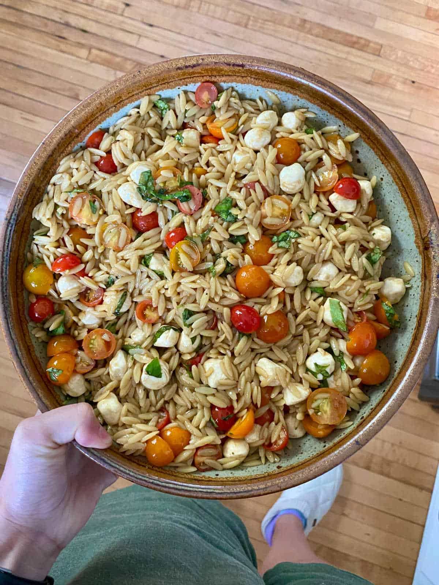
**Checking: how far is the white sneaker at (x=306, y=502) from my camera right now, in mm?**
1404

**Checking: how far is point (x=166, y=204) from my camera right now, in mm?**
1020

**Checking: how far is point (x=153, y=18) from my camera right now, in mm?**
1381

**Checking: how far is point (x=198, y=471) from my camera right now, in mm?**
995

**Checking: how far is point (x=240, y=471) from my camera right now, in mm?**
990

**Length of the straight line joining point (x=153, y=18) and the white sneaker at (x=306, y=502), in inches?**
39.1

